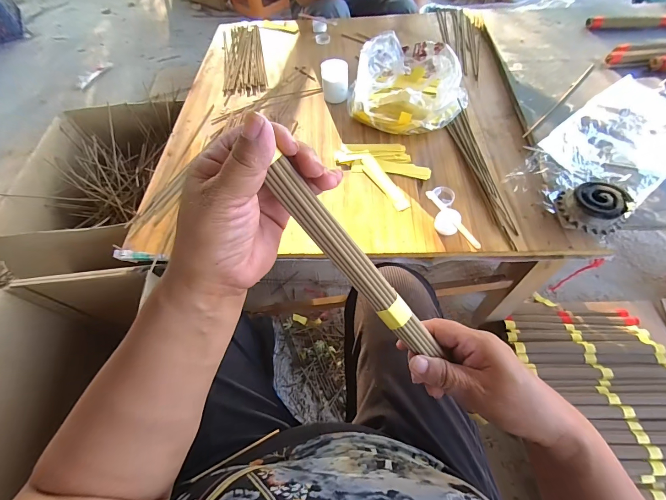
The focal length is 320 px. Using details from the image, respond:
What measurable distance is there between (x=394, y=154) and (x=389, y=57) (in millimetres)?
247

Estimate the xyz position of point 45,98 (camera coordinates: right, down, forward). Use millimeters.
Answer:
(-1327, -699, 1468)

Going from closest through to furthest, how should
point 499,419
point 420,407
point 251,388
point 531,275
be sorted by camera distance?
1. point 499,419
2. point 420,407
3. point 251,388
4. point 531,275

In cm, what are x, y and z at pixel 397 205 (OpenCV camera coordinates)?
(11.0, -7.6, 53.7)

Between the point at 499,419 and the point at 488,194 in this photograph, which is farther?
the point at 488,194

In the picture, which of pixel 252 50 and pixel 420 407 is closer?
pixel 420 407

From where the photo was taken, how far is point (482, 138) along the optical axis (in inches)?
23.86

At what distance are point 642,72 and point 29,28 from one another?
2.725m

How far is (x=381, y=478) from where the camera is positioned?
0.767 ft

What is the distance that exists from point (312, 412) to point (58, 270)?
0.618 m

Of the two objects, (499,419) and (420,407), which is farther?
(420,407)

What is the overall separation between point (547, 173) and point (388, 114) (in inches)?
11.39

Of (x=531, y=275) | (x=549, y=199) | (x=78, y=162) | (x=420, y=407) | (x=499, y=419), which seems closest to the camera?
(x=499, y=419)

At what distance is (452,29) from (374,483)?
0.980 meters

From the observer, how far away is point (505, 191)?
1.751 ft

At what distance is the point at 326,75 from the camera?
0.658 metres

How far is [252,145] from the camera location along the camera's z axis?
167mm

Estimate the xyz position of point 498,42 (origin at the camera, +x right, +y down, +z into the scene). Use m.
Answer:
(0.393, -0.493, 0.753)

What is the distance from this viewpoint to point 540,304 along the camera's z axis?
857 millimetres

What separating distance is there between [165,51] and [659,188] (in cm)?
203.0

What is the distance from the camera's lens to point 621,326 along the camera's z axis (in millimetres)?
774

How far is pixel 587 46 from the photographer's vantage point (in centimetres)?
72.1

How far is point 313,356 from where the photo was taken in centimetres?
83.0
